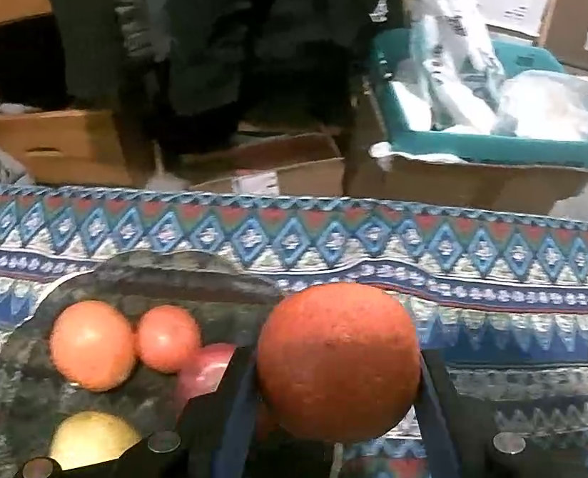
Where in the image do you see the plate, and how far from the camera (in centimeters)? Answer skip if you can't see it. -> (x=16, y=407), 25.1 cm
